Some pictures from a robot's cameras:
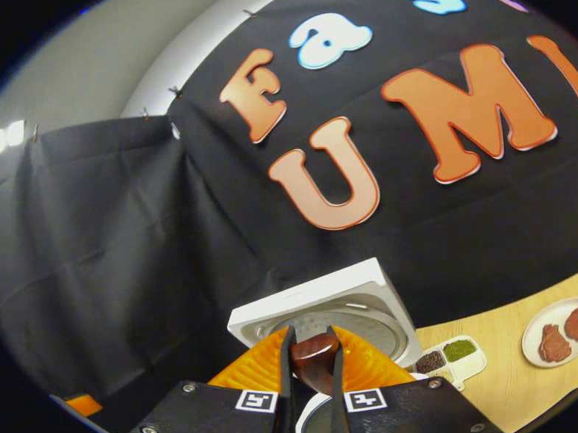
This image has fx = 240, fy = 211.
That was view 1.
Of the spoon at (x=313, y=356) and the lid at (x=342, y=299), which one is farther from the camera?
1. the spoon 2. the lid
2
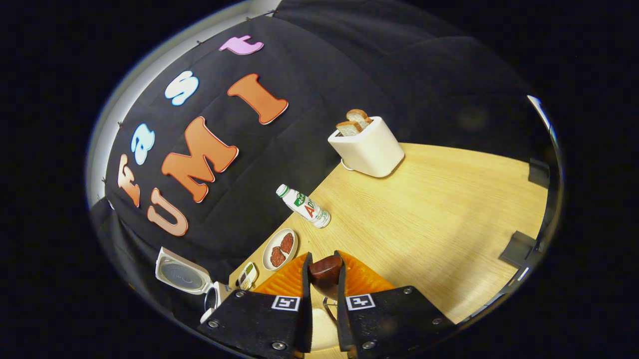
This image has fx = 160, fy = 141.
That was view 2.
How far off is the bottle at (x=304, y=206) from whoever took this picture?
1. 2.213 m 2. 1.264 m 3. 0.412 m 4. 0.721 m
3
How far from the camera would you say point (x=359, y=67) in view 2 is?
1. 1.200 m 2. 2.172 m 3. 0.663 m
3
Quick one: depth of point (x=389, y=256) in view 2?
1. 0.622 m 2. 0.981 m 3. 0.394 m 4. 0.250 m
4
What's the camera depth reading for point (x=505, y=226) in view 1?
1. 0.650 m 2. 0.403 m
2
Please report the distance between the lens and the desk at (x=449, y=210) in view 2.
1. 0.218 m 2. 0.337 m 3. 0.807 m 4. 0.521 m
1
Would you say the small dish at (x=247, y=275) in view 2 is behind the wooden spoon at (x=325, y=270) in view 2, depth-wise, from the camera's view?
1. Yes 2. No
1
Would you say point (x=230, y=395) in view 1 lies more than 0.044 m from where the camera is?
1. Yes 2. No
1
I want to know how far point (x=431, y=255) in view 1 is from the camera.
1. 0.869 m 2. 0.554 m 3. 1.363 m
2
